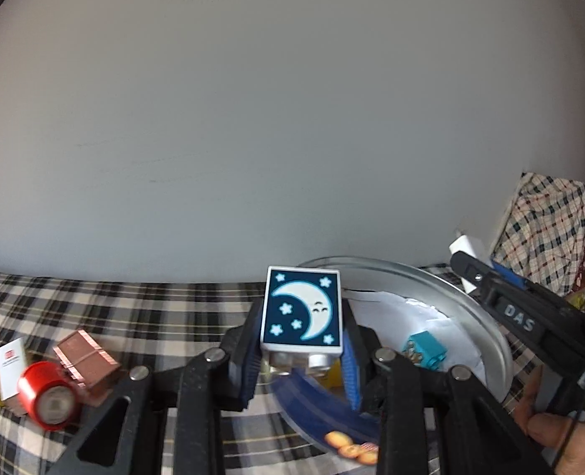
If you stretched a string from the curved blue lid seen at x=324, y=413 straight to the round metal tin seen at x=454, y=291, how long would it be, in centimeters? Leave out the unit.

25.3

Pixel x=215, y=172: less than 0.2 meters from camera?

no

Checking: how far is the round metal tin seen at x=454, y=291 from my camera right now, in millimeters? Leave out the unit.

292

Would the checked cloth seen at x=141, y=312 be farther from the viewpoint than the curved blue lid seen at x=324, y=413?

yes

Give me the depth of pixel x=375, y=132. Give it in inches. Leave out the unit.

13.7

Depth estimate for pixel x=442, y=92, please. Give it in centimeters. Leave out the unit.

34.5

